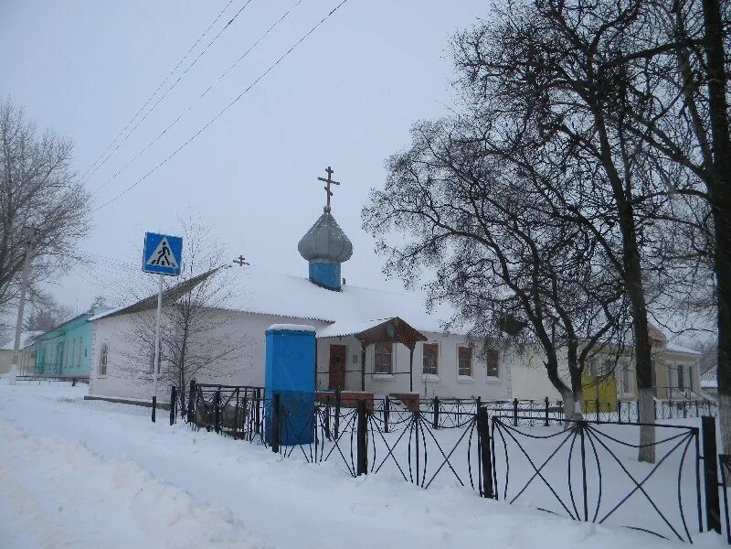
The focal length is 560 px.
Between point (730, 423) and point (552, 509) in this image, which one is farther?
point (730, 423)

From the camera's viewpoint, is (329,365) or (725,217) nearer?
(725,217)

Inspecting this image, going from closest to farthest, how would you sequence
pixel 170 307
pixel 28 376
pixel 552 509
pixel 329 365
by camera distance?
pixel 552 509
pixel 170 307
pixel 329 365
pixel 28 376

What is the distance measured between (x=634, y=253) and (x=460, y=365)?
1707cm

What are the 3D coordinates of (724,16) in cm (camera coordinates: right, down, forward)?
(522, -374, 816)

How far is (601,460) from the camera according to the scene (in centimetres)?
1086

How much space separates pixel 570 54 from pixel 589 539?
6830 millimetres

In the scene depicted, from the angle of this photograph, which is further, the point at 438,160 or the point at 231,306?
the point at 231,306

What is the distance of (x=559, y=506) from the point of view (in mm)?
6547

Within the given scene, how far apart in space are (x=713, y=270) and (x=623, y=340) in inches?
106

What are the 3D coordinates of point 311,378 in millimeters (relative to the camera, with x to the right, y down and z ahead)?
(-1013, 1933, 10453)

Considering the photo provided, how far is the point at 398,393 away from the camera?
1973 centimetres

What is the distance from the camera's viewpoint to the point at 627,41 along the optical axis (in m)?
8.41

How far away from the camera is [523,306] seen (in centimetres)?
1455

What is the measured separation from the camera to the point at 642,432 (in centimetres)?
1031

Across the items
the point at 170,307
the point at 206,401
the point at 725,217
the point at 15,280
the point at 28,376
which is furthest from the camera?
the point at 28,376

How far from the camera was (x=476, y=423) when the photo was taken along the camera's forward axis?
648cm

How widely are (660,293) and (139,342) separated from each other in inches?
624

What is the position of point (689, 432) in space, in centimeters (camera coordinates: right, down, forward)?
(286, 139, 495)

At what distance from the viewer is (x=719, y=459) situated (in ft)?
15.8

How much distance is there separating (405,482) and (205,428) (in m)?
5.72

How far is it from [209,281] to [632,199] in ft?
41.9

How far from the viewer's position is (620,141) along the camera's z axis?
28.7ft
